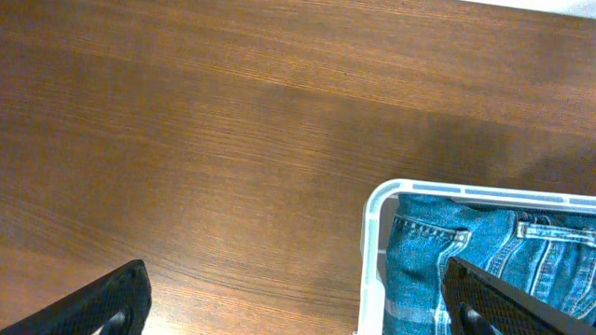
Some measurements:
The distance from the camera to the surface at x=168, y=197 is 397 millimeters.
The surface at x=459, y=241 appears at a camera distance of 268 millimeters.
When the surface at x=468, y=247 and the surface at x=522, y=27 are compared by distance to the camera, the closer is the surface at x=468, y=247.
From where the picture was taken, the surface at x=328, y=272 is about 381 millimeters away.
The vector from the surface at x=168, y=197 to the surface at x=468, y=247 has a length of 349 millimeters.
The vector from the surface at x=88, y=258 to the surface at x=522, y=27 has a length of 641 millimeters.
The estimated depth of the surface at x=552, y=20 from the camera is 381 millimeters.
The z-distance from the camera to the surface at x=88, y=258 is 398 millimeters.
